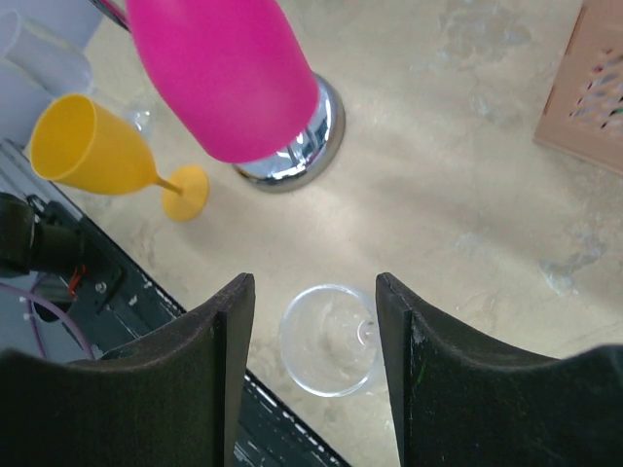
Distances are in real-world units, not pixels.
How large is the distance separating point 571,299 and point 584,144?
0.127 metres

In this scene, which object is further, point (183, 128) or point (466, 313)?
point (183, 128)

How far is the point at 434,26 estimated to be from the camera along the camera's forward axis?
0.405 metres

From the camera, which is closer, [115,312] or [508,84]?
[508,84]

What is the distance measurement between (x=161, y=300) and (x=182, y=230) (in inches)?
3.52

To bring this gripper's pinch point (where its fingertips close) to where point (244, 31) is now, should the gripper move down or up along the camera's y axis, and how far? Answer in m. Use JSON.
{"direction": "up", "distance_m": 0.112}

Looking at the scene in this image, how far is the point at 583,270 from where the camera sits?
1.030 ft

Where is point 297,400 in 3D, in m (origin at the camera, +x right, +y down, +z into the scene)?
(-0.021, 0.162, 0.381)

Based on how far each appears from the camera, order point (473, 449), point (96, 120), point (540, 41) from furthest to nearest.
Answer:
1. point (540, 41)
2. point (96, 120)
3. point (473, 449)

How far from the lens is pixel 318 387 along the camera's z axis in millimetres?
194

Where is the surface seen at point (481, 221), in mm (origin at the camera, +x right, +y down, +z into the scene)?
(150, -16, 351)

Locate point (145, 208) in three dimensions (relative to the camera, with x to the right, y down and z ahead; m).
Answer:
(-0.229, -0.040, 0.506)

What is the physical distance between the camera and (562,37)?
0.355 m

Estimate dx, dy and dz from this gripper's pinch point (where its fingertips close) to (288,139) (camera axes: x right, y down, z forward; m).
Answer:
(-0.016, -0.074, 0.074)

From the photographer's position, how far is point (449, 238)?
35.8 centimetres

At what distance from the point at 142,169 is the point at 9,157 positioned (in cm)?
43.9

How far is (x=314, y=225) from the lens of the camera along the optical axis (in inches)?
16.19

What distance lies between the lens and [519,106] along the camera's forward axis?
1.174 feet

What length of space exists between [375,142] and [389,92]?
0.058 meters

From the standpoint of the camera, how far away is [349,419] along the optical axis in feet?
1.178

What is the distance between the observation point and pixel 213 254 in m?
0.452

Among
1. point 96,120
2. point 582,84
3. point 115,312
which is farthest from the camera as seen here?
point 115,312

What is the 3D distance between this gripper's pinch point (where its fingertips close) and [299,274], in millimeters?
259

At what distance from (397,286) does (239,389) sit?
60mm

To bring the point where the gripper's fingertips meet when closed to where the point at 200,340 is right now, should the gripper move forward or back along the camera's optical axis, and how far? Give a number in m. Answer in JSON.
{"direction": "back", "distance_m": 0.067}

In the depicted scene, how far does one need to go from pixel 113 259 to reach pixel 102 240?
37 millimetres

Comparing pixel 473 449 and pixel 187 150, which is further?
pixel 187 150
